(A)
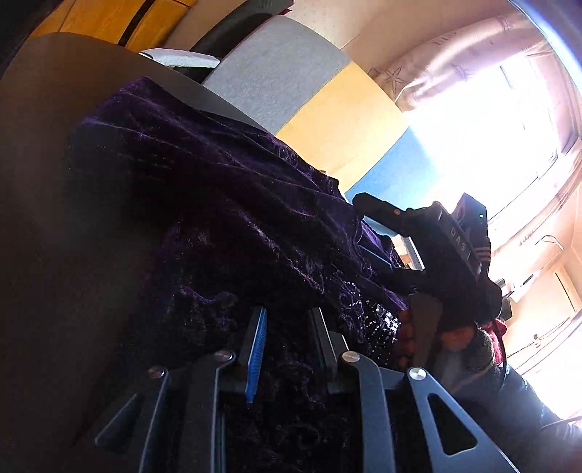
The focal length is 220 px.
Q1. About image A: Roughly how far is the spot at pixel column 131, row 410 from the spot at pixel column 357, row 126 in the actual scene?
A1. 103.0 cm

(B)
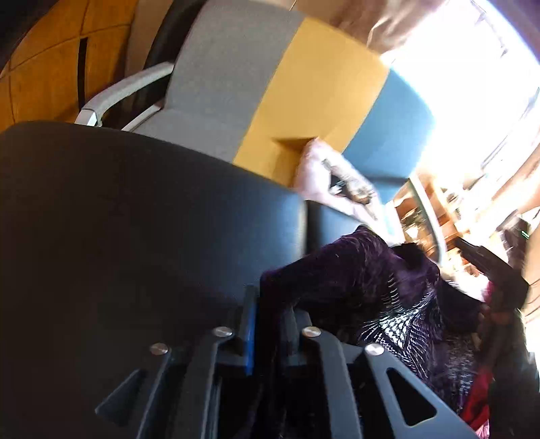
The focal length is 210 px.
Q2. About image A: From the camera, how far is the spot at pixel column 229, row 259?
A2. 14.1 cm

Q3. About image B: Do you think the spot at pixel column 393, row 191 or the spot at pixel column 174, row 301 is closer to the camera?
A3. the spot at pixel column 174, row 301

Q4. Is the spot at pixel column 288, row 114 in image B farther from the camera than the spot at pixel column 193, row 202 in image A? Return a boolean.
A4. true

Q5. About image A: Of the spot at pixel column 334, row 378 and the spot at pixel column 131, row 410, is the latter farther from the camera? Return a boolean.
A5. false

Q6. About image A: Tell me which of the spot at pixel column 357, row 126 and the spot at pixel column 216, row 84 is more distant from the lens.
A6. the spot at pixel column 357, row 126

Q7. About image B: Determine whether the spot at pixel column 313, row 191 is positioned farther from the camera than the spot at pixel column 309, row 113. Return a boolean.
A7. false

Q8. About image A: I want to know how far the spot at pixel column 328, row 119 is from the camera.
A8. 80.5 cm

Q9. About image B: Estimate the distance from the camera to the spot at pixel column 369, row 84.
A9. 55.4 cm

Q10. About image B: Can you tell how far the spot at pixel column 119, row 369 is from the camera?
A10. 13.6 cm

